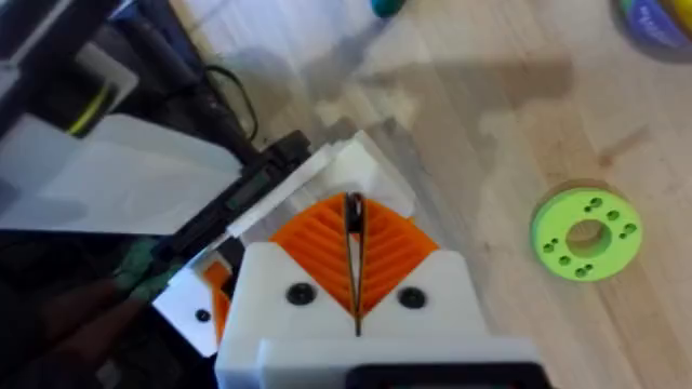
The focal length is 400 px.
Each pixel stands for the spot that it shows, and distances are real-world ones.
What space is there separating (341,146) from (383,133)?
178mm

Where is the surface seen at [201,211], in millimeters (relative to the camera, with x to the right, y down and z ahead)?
(-81, 12, 214)

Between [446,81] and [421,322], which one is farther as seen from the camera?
[446,81]

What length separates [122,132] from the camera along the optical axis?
0.150 metres

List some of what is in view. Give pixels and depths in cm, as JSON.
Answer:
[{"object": "holder", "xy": [373, 174], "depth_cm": 21.1}]

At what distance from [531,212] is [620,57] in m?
0.151

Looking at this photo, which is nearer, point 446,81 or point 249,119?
point 446,81

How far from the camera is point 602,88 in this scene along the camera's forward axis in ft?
1.115

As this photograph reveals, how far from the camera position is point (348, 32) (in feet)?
1.194

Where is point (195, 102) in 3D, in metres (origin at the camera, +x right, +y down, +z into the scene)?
(-0.086, -0.048, 0.219)

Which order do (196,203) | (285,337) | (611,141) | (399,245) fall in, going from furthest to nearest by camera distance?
(611,141), (196,203), (399,245), (285,337)

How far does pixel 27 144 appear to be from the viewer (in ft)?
0.402

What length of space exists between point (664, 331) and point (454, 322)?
1.279ft

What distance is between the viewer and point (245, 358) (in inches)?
4.63

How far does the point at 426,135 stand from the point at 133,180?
10.69 inches

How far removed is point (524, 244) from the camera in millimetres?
389

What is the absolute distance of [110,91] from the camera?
12.9cm

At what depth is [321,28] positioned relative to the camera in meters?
0.367
